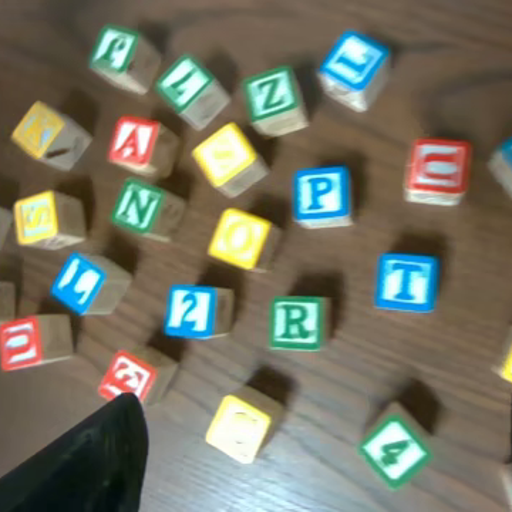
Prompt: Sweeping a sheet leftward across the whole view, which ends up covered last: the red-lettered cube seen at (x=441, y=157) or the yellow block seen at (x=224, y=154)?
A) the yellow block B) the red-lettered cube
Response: A

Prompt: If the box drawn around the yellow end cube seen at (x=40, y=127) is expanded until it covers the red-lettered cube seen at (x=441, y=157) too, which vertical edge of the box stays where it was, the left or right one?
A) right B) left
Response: B

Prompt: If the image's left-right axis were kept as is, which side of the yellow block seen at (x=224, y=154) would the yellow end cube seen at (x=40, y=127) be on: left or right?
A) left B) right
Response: A

